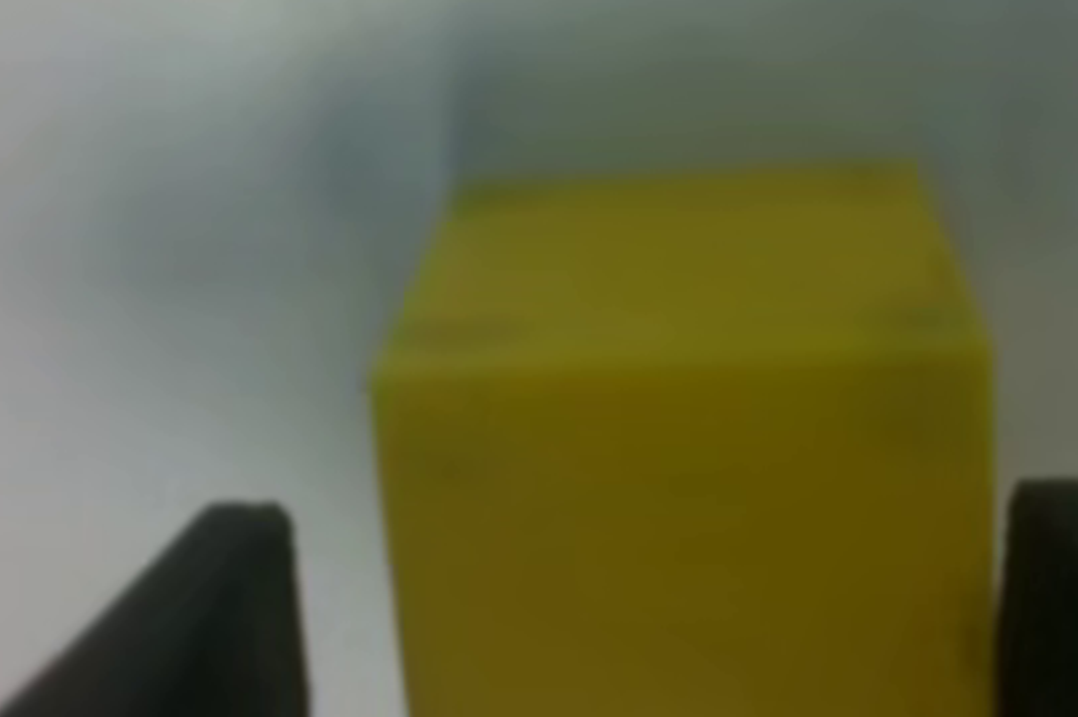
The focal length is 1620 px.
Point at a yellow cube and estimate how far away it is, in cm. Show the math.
Pixel: (683, 501)
Opposite edges: (381, 493), (993, 493)
Size in the image = 993 - 381 = 612 px
Actual size ≈ 3.9 cm
Distance = focal length · actual size / size in the image = 1620 · 3.9 / 612 = 10.3 cm
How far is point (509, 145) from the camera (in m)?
0.137
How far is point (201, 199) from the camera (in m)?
0.139
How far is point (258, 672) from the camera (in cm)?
10.6
